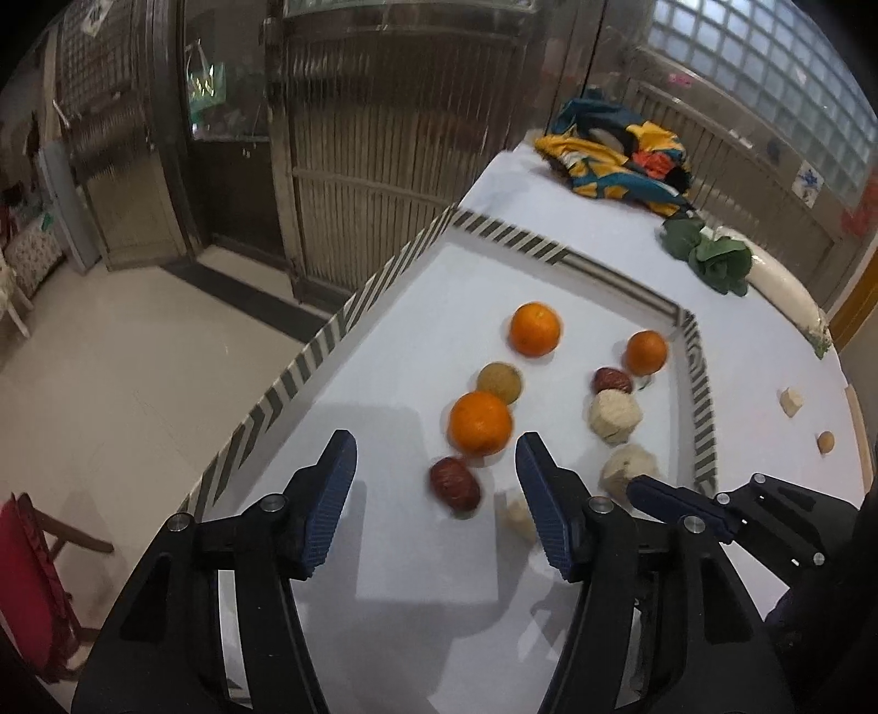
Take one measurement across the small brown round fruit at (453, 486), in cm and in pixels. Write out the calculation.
Physical size ≈ 1.8 cm
Opposite edges: (438, 499), (471, 473)
Apparent size = √((471 − 438)² + (499 − 473)²) = 42 px
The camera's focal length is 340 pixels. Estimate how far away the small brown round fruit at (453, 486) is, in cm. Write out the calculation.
Distance = focal length × physical size / apparent size = 340 × 1.8 / 42 = 14.6 cm
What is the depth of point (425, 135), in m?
0.659
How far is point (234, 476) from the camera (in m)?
0.122
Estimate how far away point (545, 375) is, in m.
0.203
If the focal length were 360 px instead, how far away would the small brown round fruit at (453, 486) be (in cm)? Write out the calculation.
Distance = focal length × physical size / apparent size = 360 × 1.8 / 42 = 15.4 cm
